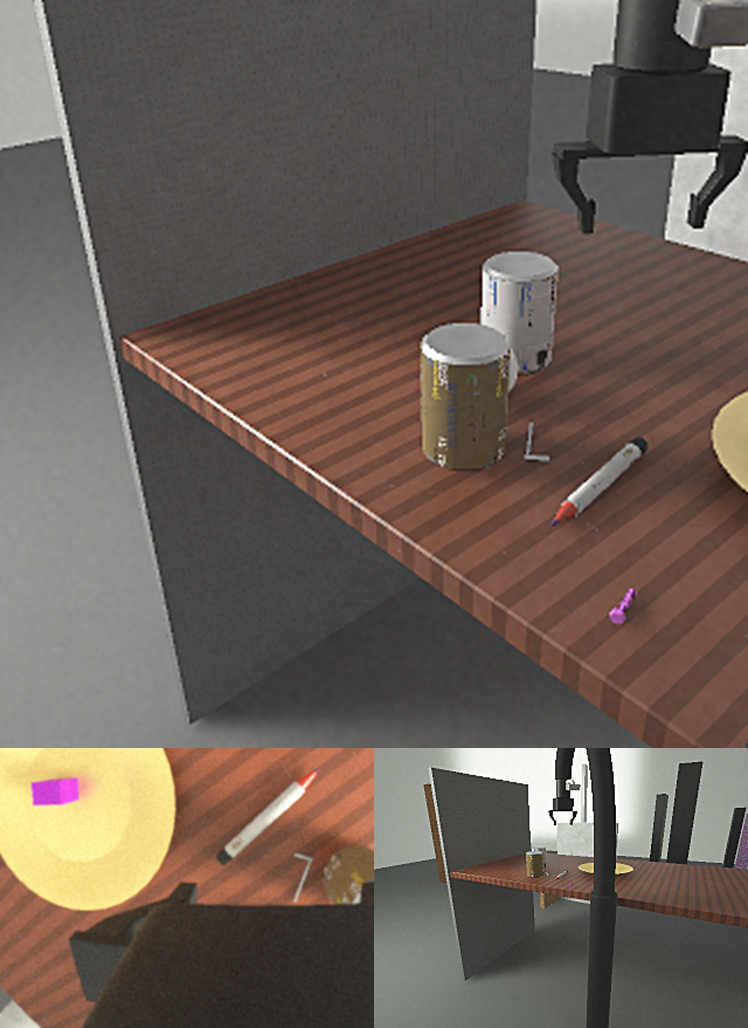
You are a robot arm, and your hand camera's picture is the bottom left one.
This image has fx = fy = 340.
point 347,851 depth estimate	32.5 centimeters
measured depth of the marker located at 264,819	33.2 centimeters
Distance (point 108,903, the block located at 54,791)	14.1 centimeters
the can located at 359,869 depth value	27.8 centimeters
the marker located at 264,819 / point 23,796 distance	29.9 centimeters
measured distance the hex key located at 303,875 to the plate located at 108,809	23.4 centimeters
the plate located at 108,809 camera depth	37.0 centimeters
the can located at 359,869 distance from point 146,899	24.6 centimeters
